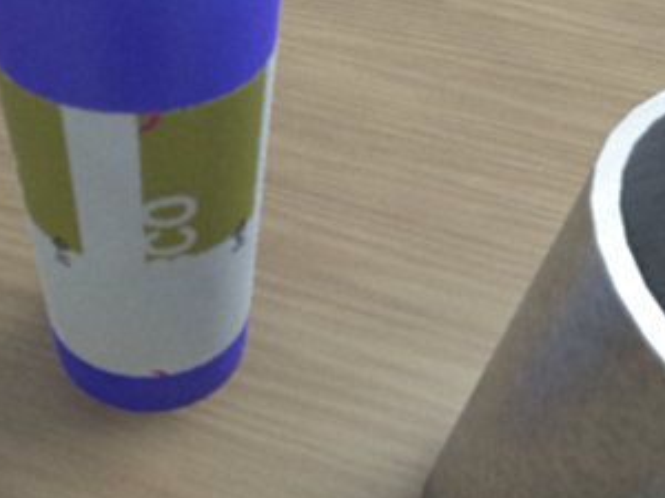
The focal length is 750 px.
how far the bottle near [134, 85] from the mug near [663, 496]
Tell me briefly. Around 0.086 meters.
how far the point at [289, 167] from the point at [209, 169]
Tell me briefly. Around 0.115 meters.
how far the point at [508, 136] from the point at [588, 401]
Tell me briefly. Around 0.180 meters.
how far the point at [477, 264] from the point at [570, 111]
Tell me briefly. Around 0.088 meters.
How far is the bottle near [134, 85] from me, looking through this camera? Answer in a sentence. That's 0.108 meters.
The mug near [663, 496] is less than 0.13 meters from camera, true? yes
